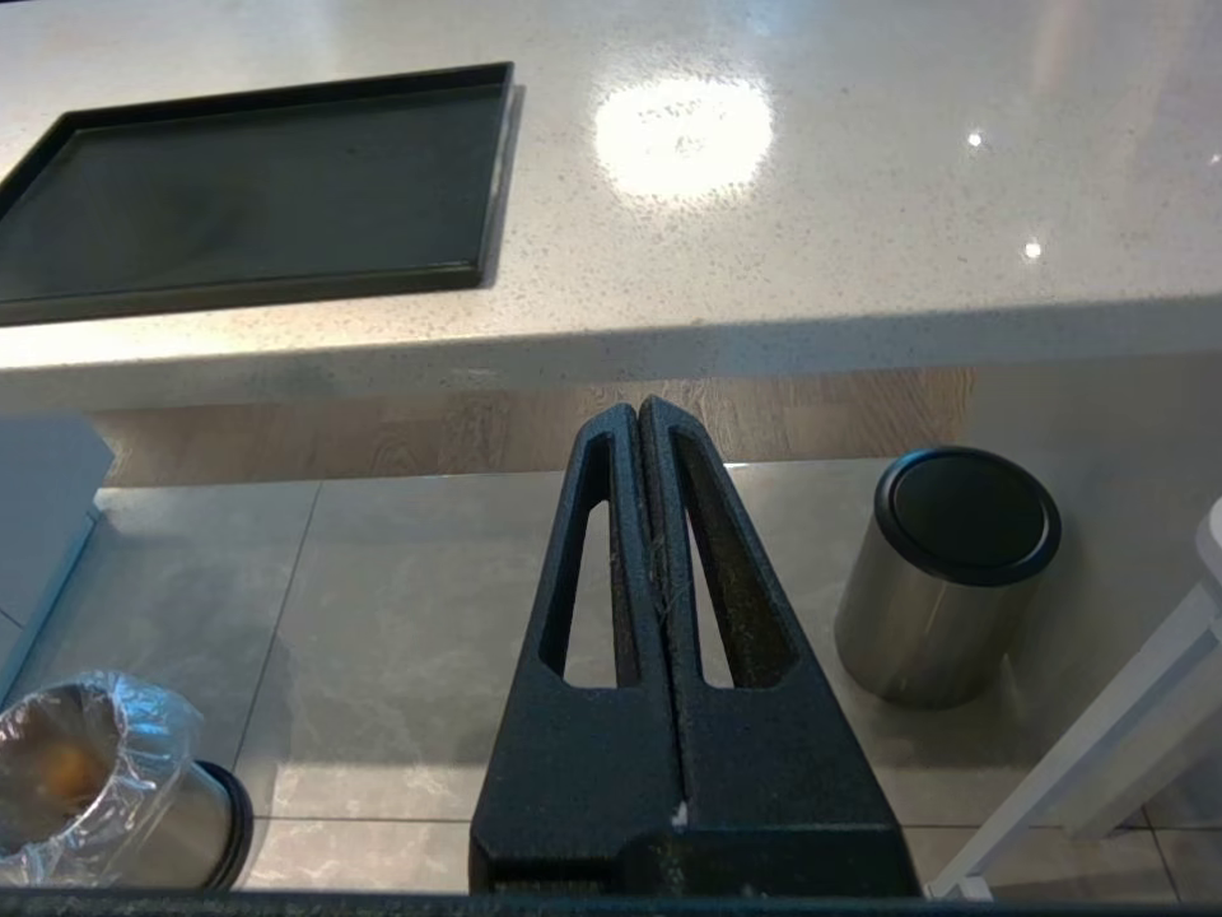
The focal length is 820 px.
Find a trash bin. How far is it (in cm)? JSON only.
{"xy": [962, 533], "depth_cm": 92.5}
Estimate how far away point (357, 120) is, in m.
0.589
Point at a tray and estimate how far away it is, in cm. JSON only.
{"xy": [301, 192], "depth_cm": 53.2}
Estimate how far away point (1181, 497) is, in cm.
75.7
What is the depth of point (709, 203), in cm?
47.9
